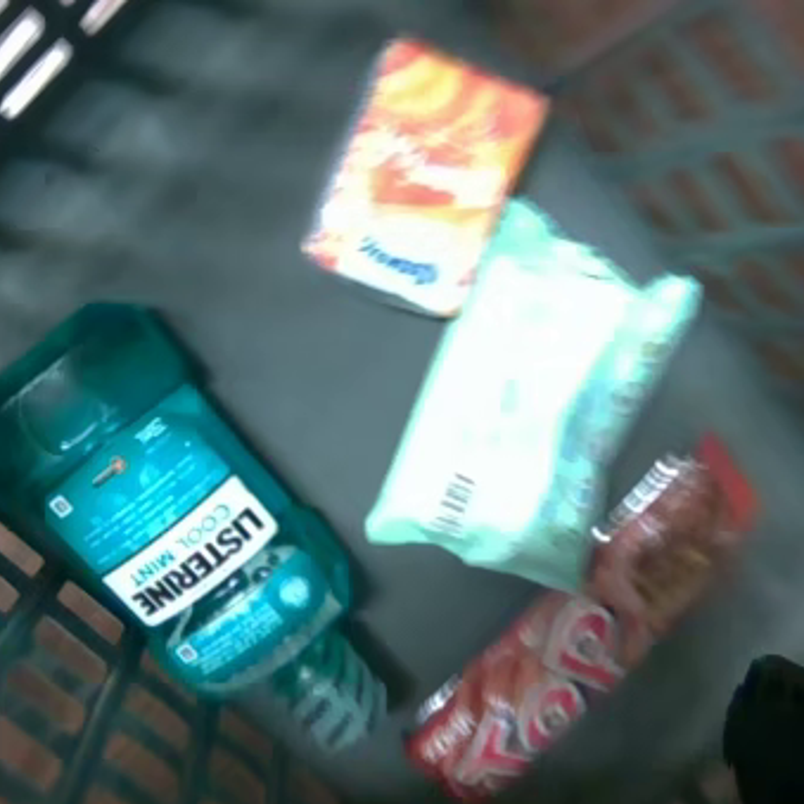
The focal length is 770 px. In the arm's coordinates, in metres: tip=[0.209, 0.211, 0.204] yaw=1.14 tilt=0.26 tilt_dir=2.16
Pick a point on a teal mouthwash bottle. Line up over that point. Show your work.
Teal mouthwash bottle: at (93, 442)
Spot straight below the gripper: (278, 402)
Offset right in the image ≈ -0.060 m
Offset up in the image ≈ -0.007 m
Image right, in the arm's axes = (cos(yaw), sin(yaw)) = (cos(1.14), sin(1.14)) = (0.418, 0.909)
Image up, in the arm's axes = (-sin(yaw), cos(yaw)) = (-0.909, 0.418)
Move = offset right * image right + offset up * image up = -0.060 * (0.418, 0.909) + (-0.007) * (-0.909, 0.418) = (-0.019, -0.057) m
Target = tip + move = (0.209, 0.211) + (-0.019, -0.057) = (0.190, 0.154) m
Distance to move = sqrt((-0.019)^2 + (-0.057)^2) = 0.060 m
Lined up before moving (within 0.02 m)? 0.060 >= 0.02, so no
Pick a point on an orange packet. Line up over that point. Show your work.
Orange packet: at (451, 119)
Spot straight below the gripper: (278, 402)
Offset right in the image ≈ 0.057 m
Offset up in the image ≈ 0.096 m
Image right, in the arm's axes = (cos(yaw), sin(yaw)) = (cos(1.14), sin(1.14)) = (0.418, 0.909)
Image up, in the arm's axes = (-sin(yaw), cos(yaw)) = (-0.909, 0.418)
Move = offset right * image right + offset up * image up = 0.057 * (0.418, 0.909) + 0.096 * (-0.909, 0.418) = (-0.063, 0.092) m
Target = tip + move = (0.209, 0.211) + (-0.063, 0.092) = (0.146, 0.303) m
Distance to move = sqrt((-0.063)^2 + 0.092^2) = 0.112 m
Lined up before moving (within 0.02 m)? 0.112 >= 0.02, so no
